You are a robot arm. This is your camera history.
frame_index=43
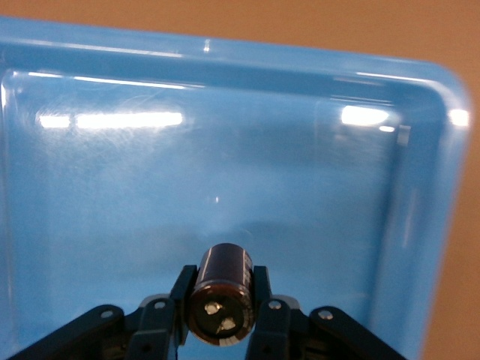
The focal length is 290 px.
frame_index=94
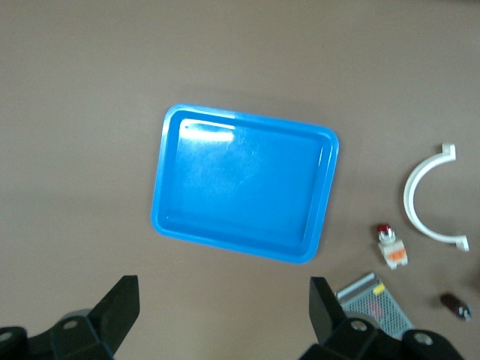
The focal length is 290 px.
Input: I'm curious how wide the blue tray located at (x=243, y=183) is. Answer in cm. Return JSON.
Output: {"estimate_cm": 33.2}
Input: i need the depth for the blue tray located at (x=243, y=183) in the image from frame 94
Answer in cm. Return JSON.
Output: {"estimate_cm": 57.9}
